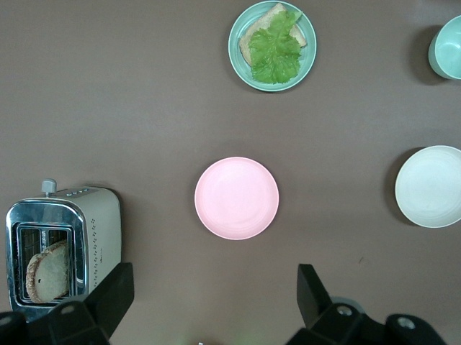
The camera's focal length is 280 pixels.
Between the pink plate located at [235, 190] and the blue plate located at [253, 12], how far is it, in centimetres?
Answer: Looks like 41.3cm.
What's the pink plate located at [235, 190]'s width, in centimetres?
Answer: Around 19.8cm, I'd say.
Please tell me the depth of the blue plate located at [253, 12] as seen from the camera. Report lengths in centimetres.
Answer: Estimated at 62.9cm.
